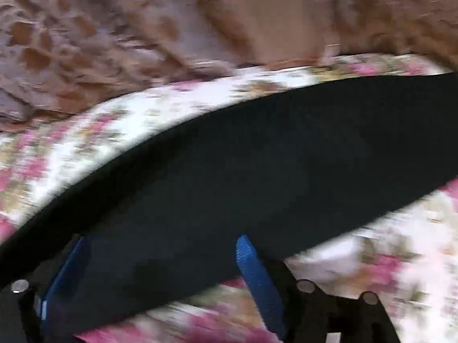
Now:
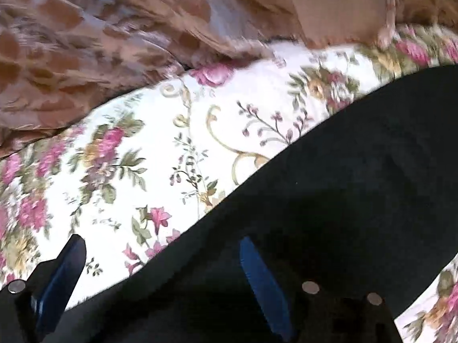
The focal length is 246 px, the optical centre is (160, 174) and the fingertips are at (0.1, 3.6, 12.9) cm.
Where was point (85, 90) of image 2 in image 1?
[94, 87]
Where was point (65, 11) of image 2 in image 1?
[88, 26]
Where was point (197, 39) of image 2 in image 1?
[177, 59]
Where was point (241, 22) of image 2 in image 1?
[213, 48]
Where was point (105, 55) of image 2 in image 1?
[113, 63]
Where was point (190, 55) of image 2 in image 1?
[174, 71]
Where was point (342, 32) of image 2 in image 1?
[291, 54]
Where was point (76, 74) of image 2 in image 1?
[89, 73]
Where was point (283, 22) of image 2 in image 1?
[248, 50]
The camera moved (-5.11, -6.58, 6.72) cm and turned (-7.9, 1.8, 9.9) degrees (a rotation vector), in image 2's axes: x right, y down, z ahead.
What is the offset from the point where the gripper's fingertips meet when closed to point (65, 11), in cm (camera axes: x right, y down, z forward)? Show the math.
In image 1: (88, 26)
Lens distortion: too large to triangulate
Depth: about 15.7 cm
Right of the camera: about -7.8 cm
Down from the camera: about -13.4 cm
Offset = (right, down, depth) - fingertips = (-7.8, -13.4, 15.7) - (0.1, 3.6, 12.9) = (-7.9, -17.0, 2.8) cm
Between the fingers? no
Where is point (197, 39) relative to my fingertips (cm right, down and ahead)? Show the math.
In image 1: (177, 59)
Lens distortion: too large to triangulate
Depth: about 20.6 cm
Right of the camera: about 3.5 cm
Down from the camera: about -12.9 cm
Offset = (right, down, depth) - fingertips = (3.5, -12.9, 20.6) - (0.1, 3.6, 12.9) = (3.4, -16.5, 7.7) cm
Between the fingers? no
